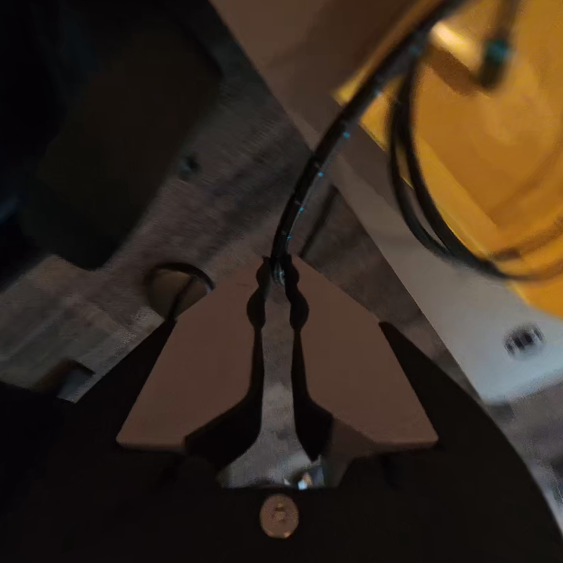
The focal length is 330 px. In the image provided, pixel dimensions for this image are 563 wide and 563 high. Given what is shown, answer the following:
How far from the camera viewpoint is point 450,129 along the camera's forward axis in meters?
0.222

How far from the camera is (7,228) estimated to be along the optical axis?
359 millimetres

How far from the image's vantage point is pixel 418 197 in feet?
0.582

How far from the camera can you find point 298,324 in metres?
0.105

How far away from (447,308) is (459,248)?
12.9 cm

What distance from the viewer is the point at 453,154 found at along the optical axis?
0.230 m

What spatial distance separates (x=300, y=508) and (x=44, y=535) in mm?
40

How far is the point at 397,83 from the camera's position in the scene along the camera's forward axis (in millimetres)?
172

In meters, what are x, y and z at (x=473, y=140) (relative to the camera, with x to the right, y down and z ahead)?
(0.130, -0.095, 0.226)

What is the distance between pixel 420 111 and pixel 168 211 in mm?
923

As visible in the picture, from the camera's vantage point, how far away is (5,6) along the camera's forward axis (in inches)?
10.28

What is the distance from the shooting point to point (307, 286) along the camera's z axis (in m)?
0.112

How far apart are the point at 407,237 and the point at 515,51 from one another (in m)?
0.126

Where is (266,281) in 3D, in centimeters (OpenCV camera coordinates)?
(-0.6, 0.0, 12.3)
